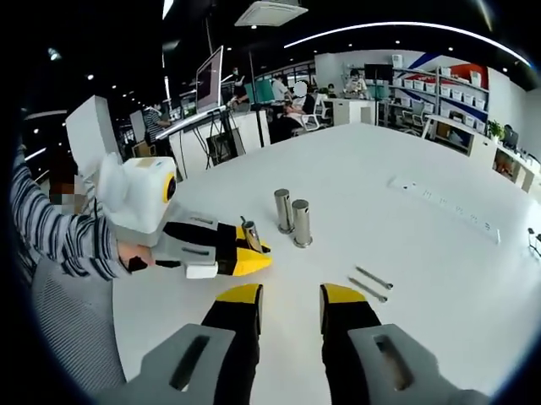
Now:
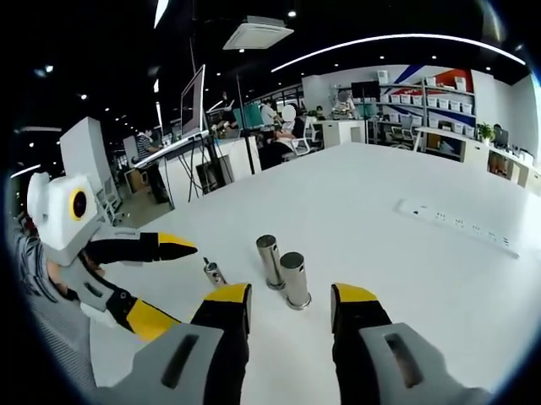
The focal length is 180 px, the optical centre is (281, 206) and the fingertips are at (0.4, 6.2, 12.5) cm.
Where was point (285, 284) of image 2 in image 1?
[294, 229]
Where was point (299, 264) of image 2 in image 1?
[305, 206]
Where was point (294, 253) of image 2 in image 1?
[302, 200]
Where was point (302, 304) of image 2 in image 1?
[305, 243]
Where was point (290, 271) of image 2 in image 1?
[298, 213]
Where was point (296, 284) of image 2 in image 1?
[302, 224]
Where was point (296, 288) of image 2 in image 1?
[302, 228]
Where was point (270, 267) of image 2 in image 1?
[283, 214]
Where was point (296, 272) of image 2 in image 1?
[302, 213]
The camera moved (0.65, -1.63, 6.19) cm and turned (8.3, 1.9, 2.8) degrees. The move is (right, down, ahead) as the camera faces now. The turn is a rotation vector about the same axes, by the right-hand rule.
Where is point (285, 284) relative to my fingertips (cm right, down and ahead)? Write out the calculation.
Match in image 1: (294, 229)
Lens distortion: too large to triangulate
Estimated depth: about 14.9 cm
Right of the camera: about 0.4 cm
Down from the camera: about 7.0 cm
Offset = (right, down, depth) - fingertips = (0.4, 7.0, 14.9) - (0.4, 6.2, 12.5) = (0.0, 0.8, 2.4) cm
If I closed now, would that point be between the fingertips? no
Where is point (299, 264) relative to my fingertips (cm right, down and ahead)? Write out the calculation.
Match in image 1: (305, 206)
Lens distortion: small
With the camera's turn undone = (305, 206) rotated by (-8.3, -1.9, -2.8) degrees = (300, 231)
Disparity in y = 231 - 264 = -33 px
Pixels from centre = 231 - 206 = 25 px
Depth = (focal length * move down - pixels from centre * move ahead) / disparity = (180 * (-1.63) - 25 * 6.19) / (-33) = (-293.4 - 154.75) / (-33) = -448.15 / (-33) = 13.6 cm
Right of the camera: about 1.4 cm
Down from the camera: about 4.6 cm
Offset = (right, down, depth) - fingertips = (1.4, 4.6, 13.6) - (0.4, 6.2, 12.5) = (1.0, -1.6, 1.1) cm
If I closed now, would that point be between the fingertips? maybe
